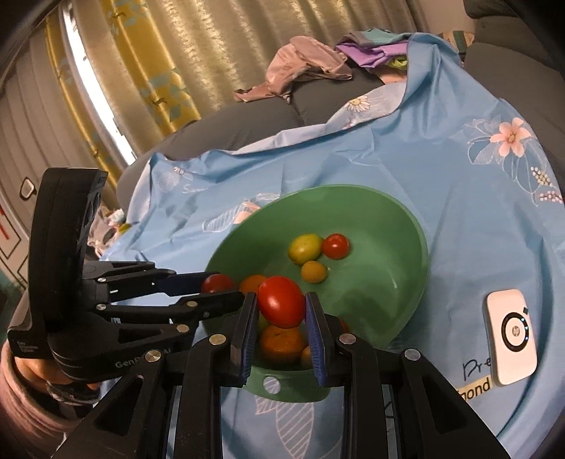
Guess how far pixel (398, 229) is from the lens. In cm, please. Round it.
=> Close to 18 centimetres.
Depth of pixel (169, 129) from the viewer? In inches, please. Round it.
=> I'd estimate 36 inches.
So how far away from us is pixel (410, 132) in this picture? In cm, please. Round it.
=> I'd estimate 41 centimetres.
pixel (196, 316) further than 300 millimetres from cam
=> Nope.
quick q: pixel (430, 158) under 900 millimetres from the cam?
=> Yep.
